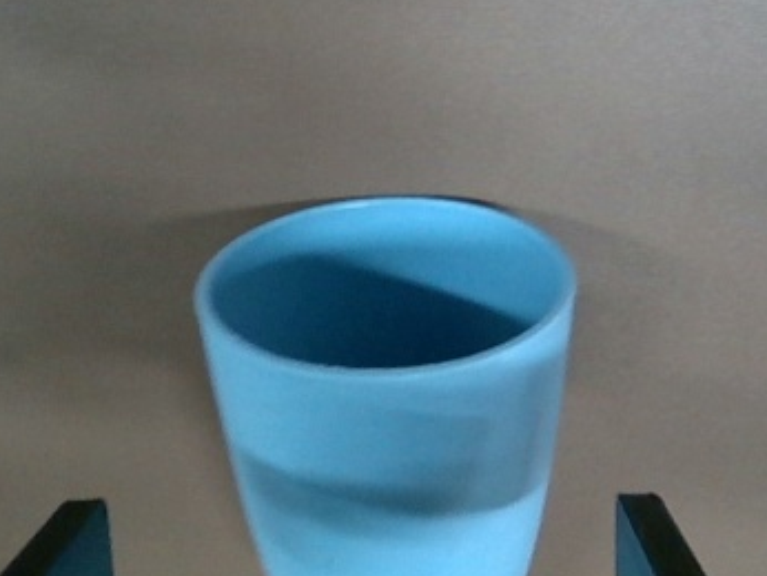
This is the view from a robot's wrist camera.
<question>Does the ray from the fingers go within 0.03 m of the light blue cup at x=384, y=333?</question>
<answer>yes</answer>
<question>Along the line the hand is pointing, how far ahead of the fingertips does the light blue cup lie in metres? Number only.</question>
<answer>0.064</answer>
